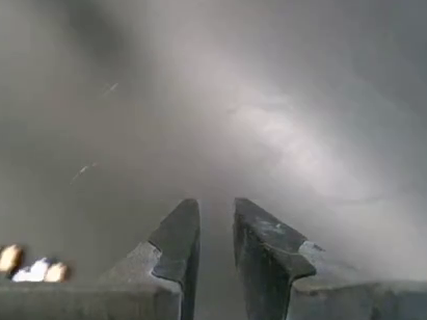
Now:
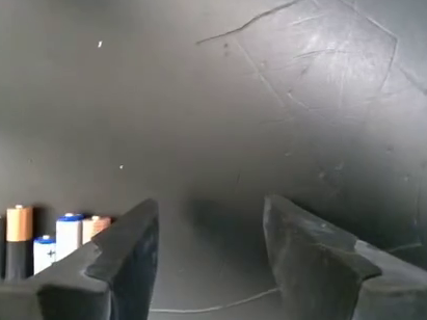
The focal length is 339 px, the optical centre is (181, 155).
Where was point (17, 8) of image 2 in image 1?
[61, 167]
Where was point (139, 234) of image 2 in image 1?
on the gripper
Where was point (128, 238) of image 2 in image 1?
on the gripper
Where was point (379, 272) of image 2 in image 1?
on the gripper
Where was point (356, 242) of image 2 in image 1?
on the gripper
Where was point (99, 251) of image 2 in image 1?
on the gripper
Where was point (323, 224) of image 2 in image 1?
on the gripper
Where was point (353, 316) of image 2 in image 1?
on the gripper
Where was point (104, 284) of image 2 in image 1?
on the gripper
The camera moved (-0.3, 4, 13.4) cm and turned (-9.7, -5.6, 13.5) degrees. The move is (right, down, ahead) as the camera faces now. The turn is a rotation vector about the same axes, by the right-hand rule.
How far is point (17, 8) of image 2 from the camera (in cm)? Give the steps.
Match in image 1: (61, 167)
Lens distortion: small
Corrected for the turn = (61, 167) rotated by (9.7, 5.6, -13.5) degrees = (96, 134)
Shift in y = 134 − 8 = 126 px
Pixels from centre = 134 − 155 = -21 px
Depth = (focal length × move down − pixels from centre × move ahead) ÷ shift = (339 × 4 − (-21) × 13.4) ÷ 126 = (1356 − (-281.4)) ÷ 126 = 1637.4 ÷ 126 = 13.0 cm
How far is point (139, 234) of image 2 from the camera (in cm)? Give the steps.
Match in image 1: it moves with the camera, so can't triangulate
Depth by eye ≈ 7.9 cm
